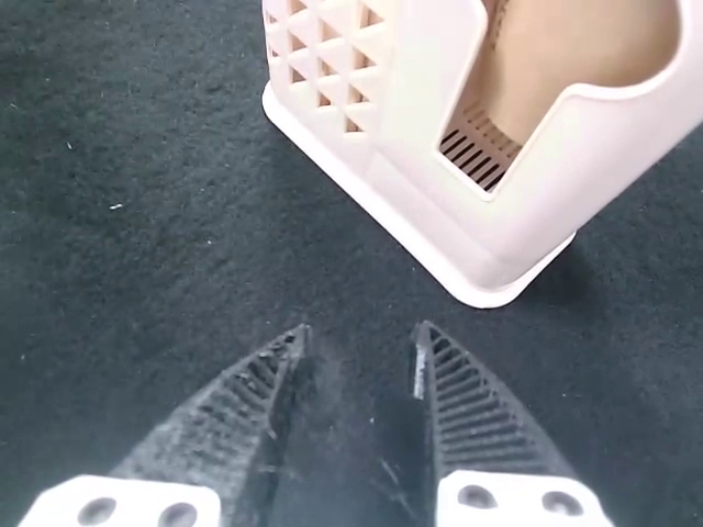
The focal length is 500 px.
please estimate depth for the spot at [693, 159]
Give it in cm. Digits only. 22.9
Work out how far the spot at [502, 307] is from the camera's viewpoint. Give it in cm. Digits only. 19.3
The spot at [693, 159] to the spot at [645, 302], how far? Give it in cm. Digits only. 8.0
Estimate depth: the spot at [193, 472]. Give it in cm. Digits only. 8.3
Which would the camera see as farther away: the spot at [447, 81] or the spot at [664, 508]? spot at [664, 508]
